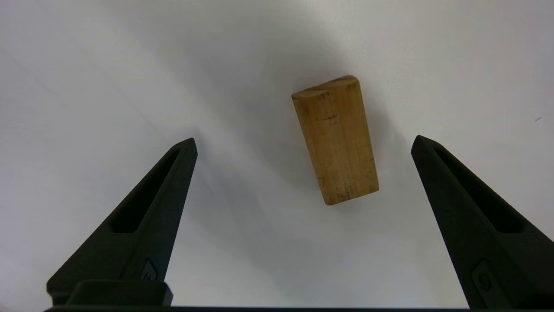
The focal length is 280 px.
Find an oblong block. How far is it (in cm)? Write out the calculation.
Pixel: (335, 138)
Edges: (308, 150), (368, 131)
Apparent size = sqrt((368 - 308)^2 + (150 - 131)^2) = 63 px
Real size: about 2.7 cm
Depth = focal length * real size / apparent size = 280 * 2.7 / 63 = 12.0 cm
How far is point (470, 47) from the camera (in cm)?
13.0
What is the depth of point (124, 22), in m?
0.117
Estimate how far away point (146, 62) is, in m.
0.124
